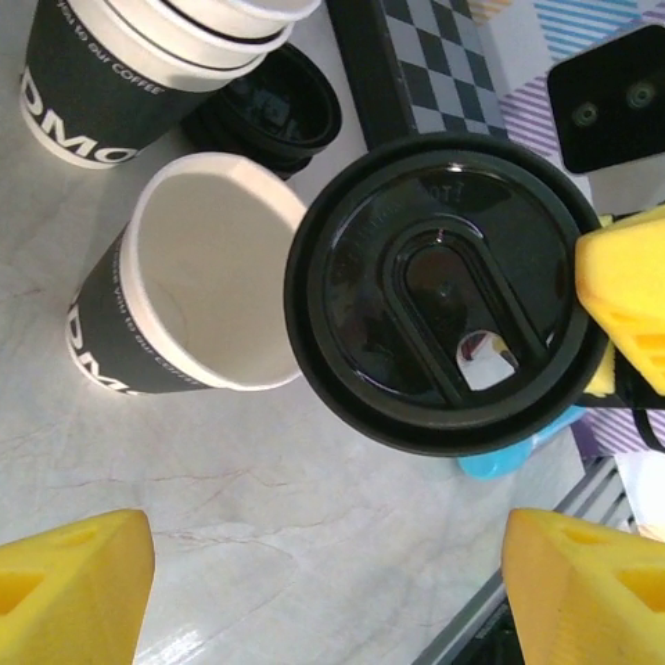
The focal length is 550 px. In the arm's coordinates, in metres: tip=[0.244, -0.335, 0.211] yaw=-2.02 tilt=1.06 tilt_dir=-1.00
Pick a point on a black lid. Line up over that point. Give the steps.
Black lid: at (434, 250)
Spot straight below the gripper: (12, 546)
Offset right in the picture ≈ 0.035 m
Offset up in the picture ≈ 0.069 m
Picture right, in the arm's axes = (cos(yaw), sin(yaw)) = (cos(-2.02), sin(-2.02)) = (-0.434, -0.901)
Picture up, in the arm's axes = (-sin(yaw), cos(yaw)) = (0.901, -0.434)
Move = offset right · picture right + offset up · picture up = 0.035 · (-0.434, -0.901) + 0.069 · (0.901, -0.434) = (0.047, -0.061) m
New position = tip + move = (0.244, -0.335) + (0.047, -0.061) = (0.291, -0.396) m
Length of the move = √(0.047² + (-0.061)²) = 0.077 m
Lined up already (within 0.02 m)? 0.077 ≥ 0.02, so no
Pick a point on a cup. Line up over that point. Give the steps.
Cup: at (157, 338)
Spot straight below the gripper: (12, 546)
Offset right in the picture ≈ 0.004 m
Offset up in the picture ≈ 0.062 m
Picture right, in the arm's axes = (cos(yaw), sin(yaw)) = (cos(-2.02), sin(-2.02)) = (-0.434, -0.901)
Picture up, in the arm's axes = (-sin(yaw), cos(yaw)) = (0.901, -0.434)
Move = offset right · picture right + offset up · picture up = 0.004 · (-0.434, -0.901) + 0.062 · (0.901, -0.434) = (0.054, -0.031) m
New position = tip + move = (0.244, -0.335) + (0.054, -0.031) = (0.298, -0.366) m
Length of the move = √(0.054² + (-0.031)²) = 0.062 m
Lined up already (within 0.02 m)? 0.062 ≥ 0.02, so no
